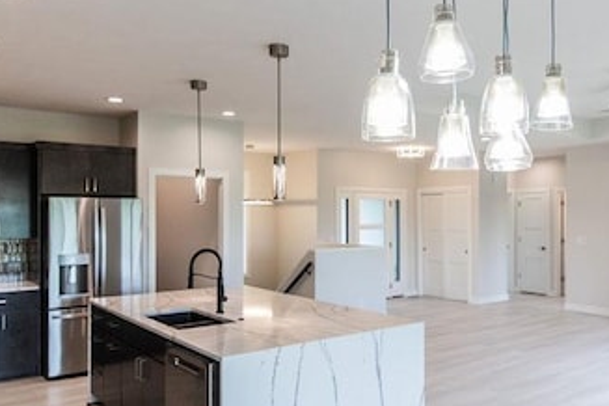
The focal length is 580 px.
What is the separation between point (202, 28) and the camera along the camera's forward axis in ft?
11.7

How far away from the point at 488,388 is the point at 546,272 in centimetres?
627

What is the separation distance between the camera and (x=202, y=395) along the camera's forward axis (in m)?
2.85

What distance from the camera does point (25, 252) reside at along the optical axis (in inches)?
239

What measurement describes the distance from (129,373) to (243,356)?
1.48 metres

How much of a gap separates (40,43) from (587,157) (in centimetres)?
725

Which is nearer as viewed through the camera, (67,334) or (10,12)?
(10,12)

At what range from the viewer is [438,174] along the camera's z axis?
391 inches

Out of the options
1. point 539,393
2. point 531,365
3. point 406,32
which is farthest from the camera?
point 531,365

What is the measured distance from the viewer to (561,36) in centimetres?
360

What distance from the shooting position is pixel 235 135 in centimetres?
686

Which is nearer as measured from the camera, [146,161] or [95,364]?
[95,364]

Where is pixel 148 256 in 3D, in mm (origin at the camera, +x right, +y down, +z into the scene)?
(-1607, 555, 6194)

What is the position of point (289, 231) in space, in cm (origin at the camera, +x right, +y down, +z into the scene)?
(-22, 49, 977)

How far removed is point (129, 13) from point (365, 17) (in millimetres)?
1322

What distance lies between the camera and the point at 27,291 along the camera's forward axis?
5526 mm

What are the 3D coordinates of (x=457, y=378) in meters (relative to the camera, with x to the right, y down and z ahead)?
(1.37, 1.57, 5.06)

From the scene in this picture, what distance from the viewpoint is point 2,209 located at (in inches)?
224

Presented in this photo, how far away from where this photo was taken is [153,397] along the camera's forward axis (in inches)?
139

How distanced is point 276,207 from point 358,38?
665 cm

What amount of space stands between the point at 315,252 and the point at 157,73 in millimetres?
2217

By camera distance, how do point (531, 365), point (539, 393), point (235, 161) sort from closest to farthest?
point (539, 393) < point (531, 365) < point (235, 161)

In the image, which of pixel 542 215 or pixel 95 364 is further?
pixel 542 215
